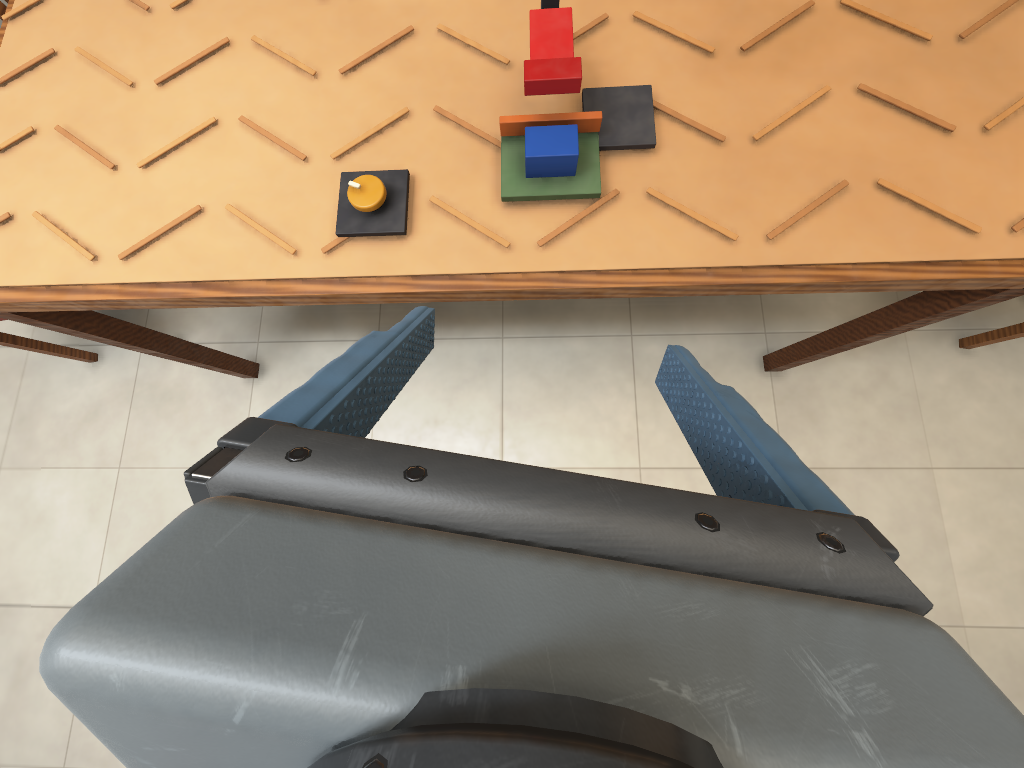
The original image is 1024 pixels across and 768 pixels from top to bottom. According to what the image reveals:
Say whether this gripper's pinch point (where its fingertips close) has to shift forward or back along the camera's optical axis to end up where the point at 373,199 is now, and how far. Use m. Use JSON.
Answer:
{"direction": "forward", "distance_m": 0.437}

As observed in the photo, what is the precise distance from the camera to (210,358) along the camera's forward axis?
48.89 inches

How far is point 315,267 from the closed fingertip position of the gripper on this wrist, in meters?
0.638

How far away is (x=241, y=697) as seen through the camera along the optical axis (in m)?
0.041

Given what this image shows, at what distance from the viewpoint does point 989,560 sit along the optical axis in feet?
3.963

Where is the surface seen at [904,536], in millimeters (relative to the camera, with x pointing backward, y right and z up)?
(-1234, 1331, -517)

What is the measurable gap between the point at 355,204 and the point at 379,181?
0.060 meters

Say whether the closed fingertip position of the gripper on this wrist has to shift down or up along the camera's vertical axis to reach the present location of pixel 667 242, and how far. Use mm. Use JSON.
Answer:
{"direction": "up", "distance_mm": 230}

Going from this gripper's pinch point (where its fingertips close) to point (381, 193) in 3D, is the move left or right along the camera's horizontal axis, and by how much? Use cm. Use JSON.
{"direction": "left", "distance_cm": 25.1}

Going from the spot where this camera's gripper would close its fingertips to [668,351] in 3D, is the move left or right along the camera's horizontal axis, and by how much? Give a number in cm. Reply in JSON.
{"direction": "right", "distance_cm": 6.4}

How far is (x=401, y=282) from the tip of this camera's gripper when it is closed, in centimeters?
54.1

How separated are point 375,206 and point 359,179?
6.0cm

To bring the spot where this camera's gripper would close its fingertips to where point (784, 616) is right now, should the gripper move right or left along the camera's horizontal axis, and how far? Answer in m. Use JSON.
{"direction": "right", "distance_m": 0.022}

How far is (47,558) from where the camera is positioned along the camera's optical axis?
1374 millimetres

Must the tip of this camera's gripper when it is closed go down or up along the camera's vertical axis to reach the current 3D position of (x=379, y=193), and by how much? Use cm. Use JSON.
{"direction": "up", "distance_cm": 31.6}

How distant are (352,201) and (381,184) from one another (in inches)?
2.34

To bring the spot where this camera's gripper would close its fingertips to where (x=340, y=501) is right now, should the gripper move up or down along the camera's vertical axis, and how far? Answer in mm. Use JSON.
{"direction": "down", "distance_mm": 43}

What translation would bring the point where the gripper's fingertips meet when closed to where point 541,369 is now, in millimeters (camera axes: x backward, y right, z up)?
(-1197, 94, 34)

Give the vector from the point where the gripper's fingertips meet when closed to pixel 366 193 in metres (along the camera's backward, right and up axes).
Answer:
(-0.440, -0.278, 0.316)

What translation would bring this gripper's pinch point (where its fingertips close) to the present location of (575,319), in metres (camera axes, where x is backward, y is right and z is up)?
(-1.226, 0.230, 0.232)
